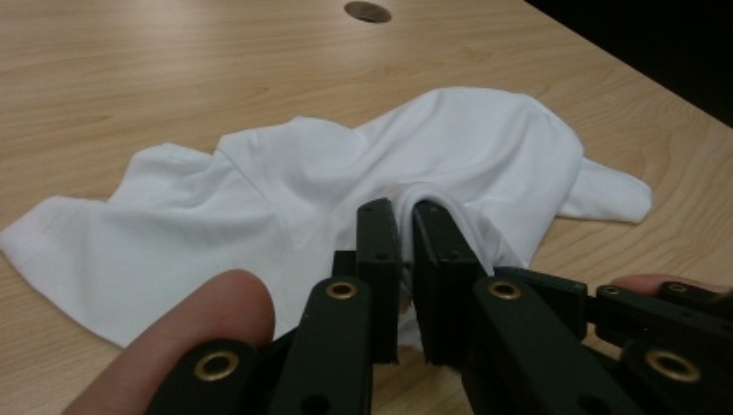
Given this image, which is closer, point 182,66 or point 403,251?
point 403,251

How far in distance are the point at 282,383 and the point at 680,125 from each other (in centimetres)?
43.9

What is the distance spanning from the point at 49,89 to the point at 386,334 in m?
0.26

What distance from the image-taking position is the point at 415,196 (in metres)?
0.11

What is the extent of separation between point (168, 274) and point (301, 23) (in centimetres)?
26.3

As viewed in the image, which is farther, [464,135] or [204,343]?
[464,135]

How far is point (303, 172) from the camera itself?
0.20 meters

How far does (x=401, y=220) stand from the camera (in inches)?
4.08

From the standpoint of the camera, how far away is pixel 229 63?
0.28 meters

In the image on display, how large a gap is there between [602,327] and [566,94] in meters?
0.28

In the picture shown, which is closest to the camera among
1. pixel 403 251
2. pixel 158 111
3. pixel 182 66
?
pixel 403 251

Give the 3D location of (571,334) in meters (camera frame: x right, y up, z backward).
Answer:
(0.032, -0.020, -0.058)

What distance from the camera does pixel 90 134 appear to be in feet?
0.68

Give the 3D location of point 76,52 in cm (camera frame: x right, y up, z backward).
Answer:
(-19.5, 10.4, -25.0)

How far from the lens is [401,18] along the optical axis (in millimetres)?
383

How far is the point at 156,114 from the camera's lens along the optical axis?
0.743 ft

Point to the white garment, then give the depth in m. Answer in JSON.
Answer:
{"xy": [286, 199], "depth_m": 0.191}

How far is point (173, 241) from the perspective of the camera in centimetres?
16.8
